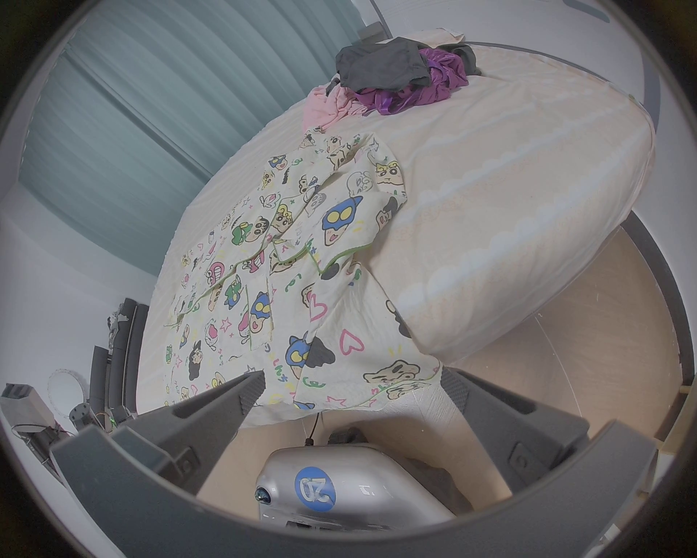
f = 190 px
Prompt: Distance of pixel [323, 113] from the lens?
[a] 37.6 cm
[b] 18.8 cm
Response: a

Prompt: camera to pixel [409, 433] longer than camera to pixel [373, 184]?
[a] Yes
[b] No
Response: a

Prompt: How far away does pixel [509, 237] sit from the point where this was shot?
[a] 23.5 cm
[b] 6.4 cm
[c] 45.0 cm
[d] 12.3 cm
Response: d

